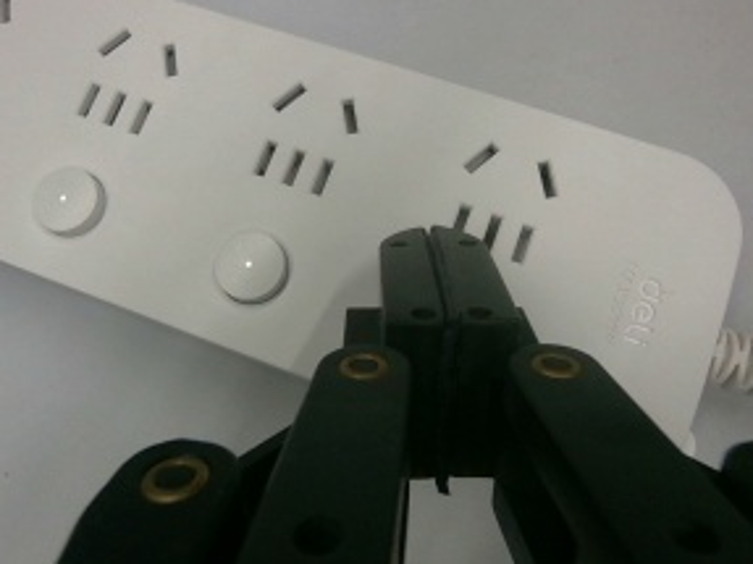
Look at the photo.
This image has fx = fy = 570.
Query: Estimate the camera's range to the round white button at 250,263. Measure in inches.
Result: 4.5 in
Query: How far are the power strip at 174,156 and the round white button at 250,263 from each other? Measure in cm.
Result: 3.0 cm
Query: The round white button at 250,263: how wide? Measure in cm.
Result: 1.5 cm
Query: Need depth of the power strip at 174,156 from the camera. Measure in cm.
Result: 12.0 cm
